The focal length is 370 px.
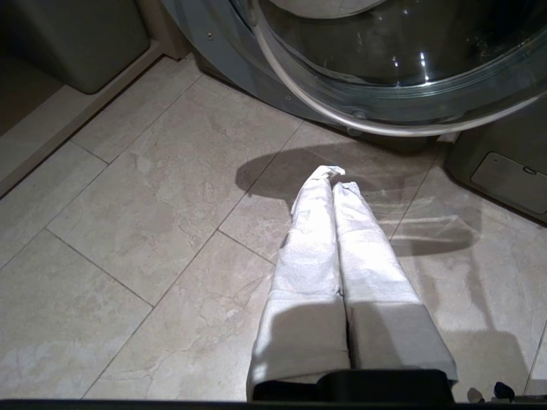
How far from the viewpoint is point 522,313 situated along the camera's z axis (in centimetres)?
70.2

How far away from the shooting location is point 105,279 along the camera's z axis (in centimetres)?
79.7

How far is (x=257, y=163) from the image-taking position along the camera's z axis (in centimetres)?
91.6

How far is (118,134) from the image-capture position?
0.987 metres

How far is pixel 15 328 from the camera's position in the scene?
76.3 cm

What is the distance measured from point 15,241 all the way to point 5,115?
1.172 feet

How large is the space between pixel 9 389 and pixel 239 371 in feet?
1.379

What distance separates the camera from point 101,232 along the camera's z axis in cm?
85.1

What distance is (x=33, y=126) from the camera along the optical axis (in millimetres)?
972

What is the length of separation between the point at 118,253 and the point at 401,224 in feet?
2.029

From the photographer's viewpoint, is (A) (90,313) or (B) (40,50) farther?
(B) (40,50)

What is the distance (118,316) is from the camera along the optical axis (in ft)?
2.486

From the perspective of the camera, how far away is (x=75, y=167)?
94.1 cm

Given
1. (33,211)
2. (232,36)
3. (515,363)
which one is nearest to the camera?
(232,36)

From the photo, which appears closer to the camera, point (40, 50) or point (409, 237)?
point (409, 237)

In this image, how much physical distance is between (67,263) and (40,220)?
0.135 meters

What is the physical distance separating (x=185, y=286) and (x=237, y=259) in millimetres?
118

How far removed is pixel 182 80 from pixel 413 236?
75.3 centimetres

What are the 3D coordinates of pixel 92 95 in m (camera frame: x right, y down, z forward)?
(-0.472, -0.286, 1.012)

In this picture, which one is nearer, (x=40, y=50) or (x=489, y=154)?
(x=489, y=154)

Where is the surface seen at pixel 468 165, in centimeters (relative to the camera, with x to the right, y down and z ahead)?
(42.4, -8.6, 78.4)

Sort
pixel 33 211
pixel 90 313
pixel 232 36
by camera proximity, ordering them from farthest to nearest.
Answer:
pixel 33 211 > pixel 90 313 > pixel 232 36

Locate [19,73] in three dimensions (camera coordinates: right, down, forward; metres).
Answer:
(-0.692, -0.360, 1.069)
